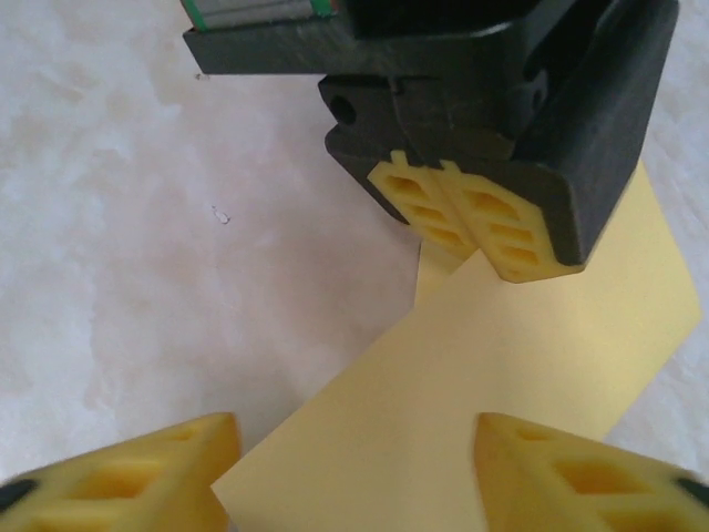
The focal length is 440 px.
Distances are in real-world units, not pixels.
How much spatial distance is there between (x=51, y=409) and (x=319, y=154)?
118mm

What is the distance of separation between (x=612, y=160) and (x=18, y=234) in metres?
0.156

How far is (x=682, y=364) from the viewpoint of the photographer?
0.184m

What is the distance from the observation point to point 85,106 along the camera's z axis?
14.7cm

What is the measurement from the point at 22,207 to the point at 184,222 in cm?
4.7

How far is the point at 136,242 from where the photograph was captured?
5.41 inches

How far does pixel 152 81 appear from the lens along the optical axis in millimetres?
156

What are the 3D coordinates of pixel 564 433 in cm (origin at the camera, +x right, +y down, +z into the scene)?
(3.9, 3.0, 7.9)

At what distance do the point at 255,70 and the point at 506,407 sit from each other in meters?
0.107

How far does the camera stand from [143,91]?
0.154 m

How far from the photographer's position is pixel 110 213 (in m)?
0.138

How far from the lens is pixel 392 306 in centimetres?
15.5

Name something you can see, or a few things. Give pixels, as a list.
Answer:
- sheet (499,388)

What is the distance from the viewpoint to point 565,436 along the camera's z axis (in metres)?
0.078

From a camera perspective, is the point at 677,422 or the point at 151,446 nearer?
the point at 151,446

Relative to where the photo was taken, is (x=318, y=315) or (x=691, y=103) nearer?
(x=318, y=315)

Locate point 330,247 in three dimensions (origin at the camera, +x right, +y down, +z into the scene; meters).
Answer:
(-0.009, -0.008, 0.155)
